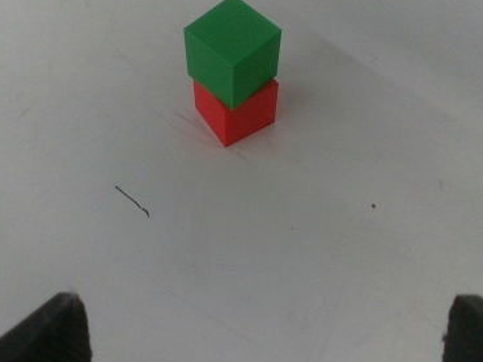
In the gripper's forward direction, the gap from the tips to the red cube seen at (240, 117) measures 0.35 metres.
